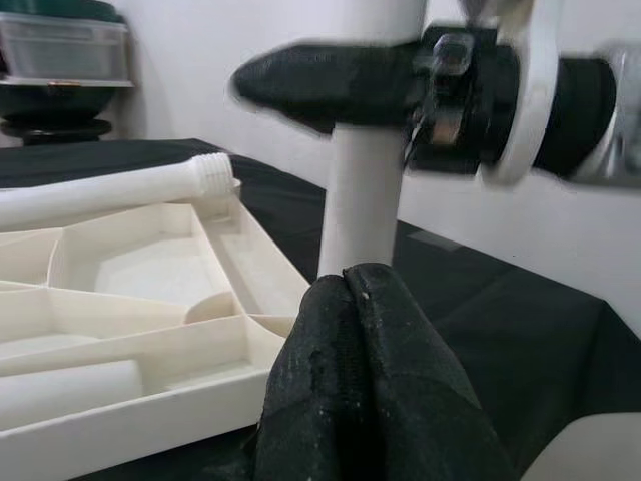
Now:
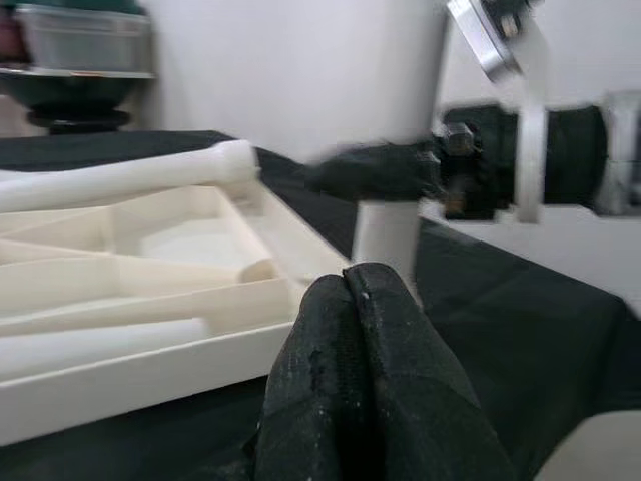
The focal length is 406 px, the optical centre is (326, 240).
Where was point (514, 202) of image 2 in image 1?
moved
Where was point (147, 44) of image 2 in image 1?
[126, 52]
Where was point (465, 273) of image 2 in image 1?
[448, 278]
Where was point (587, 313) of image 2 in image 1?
[572, 317]
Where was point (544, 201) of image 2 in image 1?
moved
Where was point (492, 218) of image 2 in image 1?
moved
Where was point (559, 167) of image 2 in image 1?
moved
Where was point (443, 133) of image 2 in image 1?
moved
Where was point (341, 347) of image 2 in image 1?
on the gripper
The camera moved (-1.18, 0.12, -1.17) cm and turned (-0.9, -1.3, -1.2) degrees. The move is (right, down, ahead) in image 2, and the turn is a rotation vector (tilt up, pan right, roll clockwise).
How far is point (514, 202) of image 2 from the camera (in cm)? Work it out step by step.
Same point in image 1: it moved, so can't triangulate
Depth by eye ≈ 19.6 cm
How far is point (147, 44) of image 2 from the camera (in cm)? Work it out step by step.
Same point in image 1: (126, 52)
Lens distortion: small
With the camera's turn undone = (126, 52) rotated by (0.9, 1.3, 1.2) degrees = (140, 42)
Disparity in x = 140 - 147 = -7 px, too small to triangulate
Depth by eye ≈ 100.9 cm
